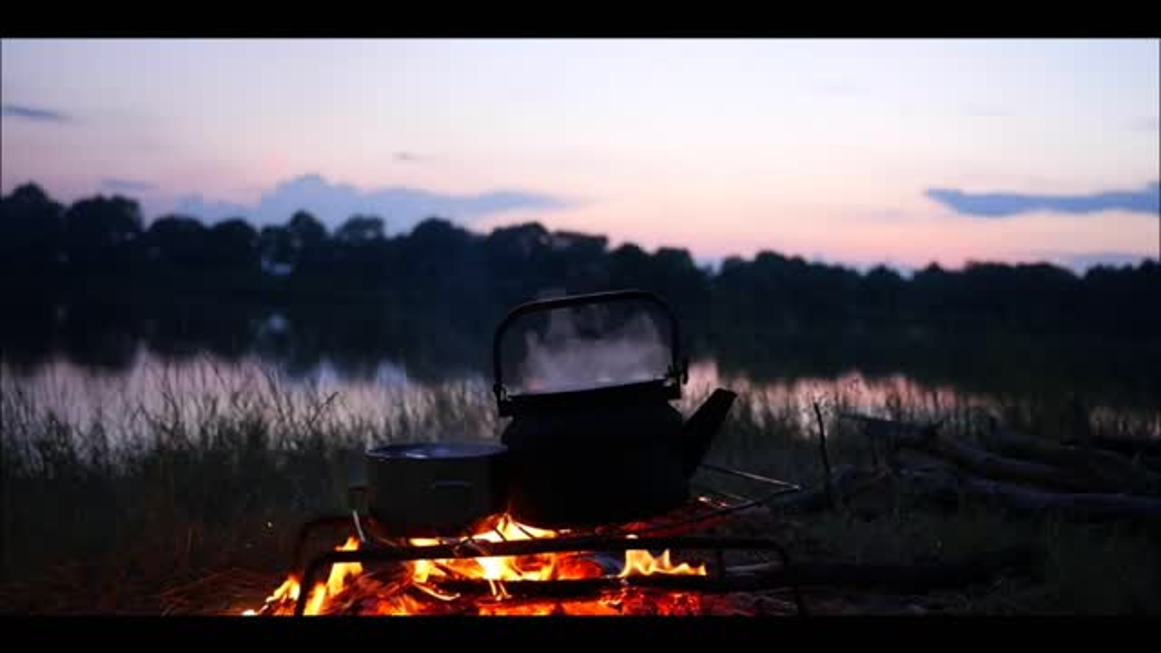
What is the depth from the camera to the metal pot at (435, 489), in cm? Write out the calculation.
Opposite edges: (366, 488), (505, 488)
Actual span parallel to the image plane ≈ 31.1 cm
Apparent span = 505 - 366 = 139 px
Focal length ≈ 1050 px
Distance from the camera = focal length · actual span / apparent span = 1050 · 31.1 / 139 = 234.9 cm
